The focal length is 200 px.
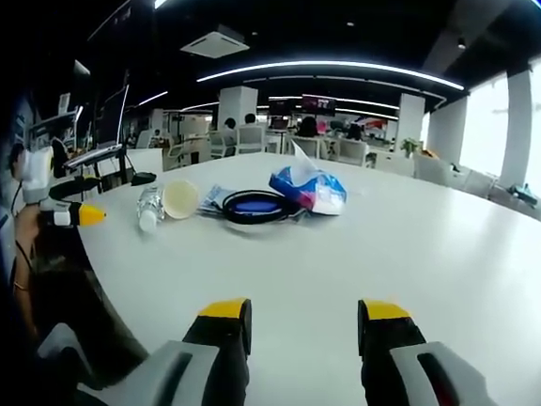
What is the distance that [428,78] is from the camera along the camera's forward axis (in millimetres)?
2703

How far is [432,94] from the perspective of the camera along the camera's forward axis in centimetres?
366.0

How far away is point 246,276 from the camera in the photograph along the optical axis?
22.4cm

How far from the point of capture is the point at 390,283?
0.202 meters

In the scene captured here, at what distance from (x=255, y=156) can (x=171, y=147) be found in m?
3.832

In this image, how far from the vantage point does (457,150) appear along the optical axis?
2.874m

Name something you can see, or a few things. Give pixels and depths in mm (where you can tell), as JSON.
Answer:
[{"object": "coiled black cable", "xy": [256, 208]}, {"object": "pack", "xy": [311, 191], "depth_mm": 343}, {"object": "pale cup", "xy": [180, 198], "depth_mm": 349}, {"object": "bottle", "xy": [149, 210], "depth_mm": 300}]

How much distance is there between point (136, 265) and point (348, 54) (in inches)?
188.31

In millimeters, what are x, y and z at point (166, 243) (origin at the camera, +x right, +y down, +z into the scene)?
(-167, 61, 281)

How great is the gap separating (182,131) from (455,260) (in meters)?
6.371

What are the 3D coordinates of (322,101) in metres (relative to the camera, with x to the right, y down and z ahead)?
(0.932, -1.970, 3.364)

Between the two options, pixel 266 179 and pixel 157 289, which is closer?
pixel 157 289

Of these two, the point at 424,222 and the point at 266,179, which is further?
the point at 266,179

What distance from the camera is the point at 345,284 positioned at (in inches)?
8.22

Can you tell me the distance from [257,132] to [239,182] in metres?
2.956

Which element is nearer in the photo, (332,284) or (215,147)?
(332,284)

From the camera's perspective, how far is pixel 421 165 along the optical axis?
3.860ft

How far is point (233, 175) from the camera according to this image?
696mm
